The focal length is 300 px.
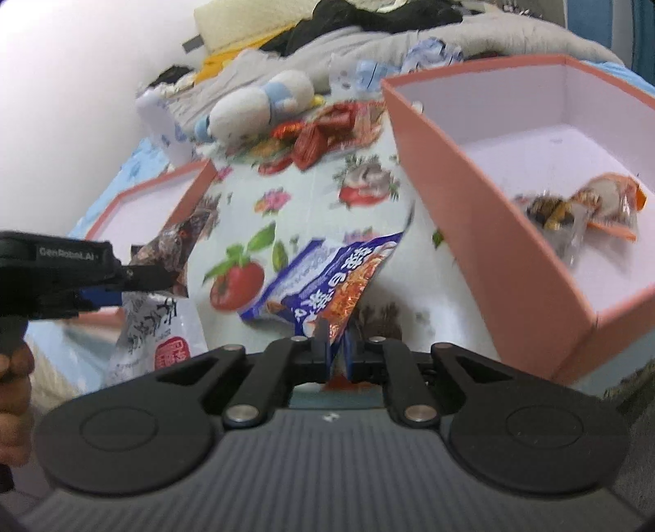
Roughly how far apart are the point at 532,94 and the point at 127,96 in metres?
2.068

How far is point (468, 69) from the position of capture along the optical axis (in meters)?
0.301

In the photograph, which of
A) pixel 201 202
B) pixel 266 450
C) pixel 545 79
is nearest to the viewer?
pixel 266 450

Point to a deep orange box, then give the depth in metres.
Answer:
(483,245), 0.172 metres

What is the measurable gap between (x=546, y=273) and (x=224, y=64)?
6.020 feet

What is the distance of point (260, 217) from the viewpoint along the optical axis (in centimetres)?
39.1

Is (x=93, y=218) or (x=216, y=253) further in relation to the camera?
(x=93, y=218)

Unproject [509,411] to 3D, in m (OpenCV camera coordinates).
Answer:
(0.038, 0.034, 0.050)

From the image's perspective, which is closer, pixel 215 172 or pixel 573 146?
pixel 573 146

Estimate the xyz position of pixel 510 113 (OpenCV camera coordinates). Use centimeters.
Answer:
(25.0, -19.7, 34.1)

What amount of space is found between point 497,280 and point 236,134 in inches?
21.02

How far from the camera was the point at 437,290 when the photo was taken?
242 millimetres

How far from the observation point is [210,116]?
1.744ft

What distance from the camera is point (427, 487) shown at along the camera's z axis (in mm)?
35

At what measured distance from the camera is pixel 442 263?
10.14 inches

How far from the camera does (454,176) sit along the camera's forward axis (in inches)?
7.27

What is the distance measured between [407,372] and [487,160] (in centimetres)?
35.3

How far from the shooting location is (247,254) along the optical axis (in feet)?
1.134

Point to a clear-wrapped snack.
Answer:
(585, 212)
